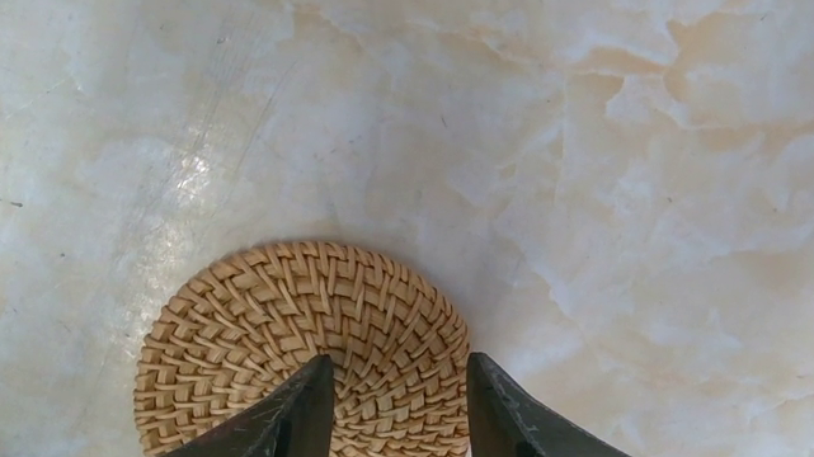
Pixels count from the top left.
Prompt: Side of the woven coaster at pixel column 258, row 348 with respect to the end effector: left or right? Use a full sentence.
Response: With respect to the fingers, the woven coaster at pixel column 258, row 348 is located on the left.

